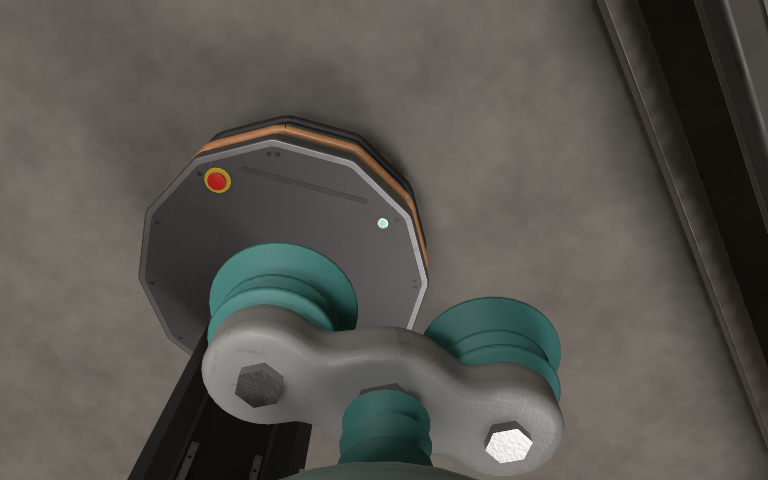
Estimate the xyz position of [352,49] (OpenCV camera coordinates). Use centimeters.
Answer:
(-6.4, -38.8, 118.9)

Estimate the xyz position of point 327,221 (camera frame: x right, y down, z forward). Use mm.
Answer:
(-104, -34, 1076)

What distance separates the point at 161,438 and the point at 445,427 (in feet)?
2.638

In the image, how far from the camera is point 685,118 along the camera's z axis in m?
1.236

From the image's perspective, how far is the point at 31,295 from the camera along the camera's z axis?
1.457 meters

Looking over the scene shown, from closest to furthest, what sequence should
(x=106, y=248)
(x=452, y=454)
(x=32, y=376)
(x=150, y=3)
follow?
(x=452, y=454) < (x=150, y=3) < (x=106, y=248) < (x=32, y=376)

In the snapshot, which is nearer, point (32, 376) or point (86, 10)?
point (86, 10)

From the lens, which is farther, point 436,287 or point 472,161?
point 436,287

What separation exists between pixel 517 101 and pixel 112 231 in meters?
0.972

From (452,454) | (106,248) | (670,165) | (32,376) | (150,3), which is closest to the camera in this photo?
(452,454)

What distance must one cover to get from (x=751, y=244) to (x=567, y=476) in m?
0.817

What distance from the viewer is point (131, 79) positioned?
122.3cm

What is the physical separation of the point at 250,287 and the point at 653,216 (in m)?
1.377

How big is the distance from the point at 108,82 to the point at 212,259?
460mm

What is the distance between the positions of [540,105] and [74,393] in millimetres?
1414

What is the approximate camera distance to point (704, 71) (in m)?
1.194

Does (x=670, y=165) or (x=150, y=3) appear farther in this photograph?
(x=150, y=3)

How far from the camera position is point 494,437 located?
109mm

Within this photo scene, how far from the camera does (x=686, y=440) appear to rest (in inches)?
63.77

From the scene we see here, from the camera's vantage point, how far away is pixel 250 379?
0.104 metres

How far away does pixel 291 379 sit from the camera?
10.7cm

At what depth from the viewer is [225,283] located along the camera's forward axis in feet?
0.409

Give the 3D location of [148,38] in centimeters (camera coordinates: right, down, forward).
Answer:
(-47.9, -41.0, 118.7)
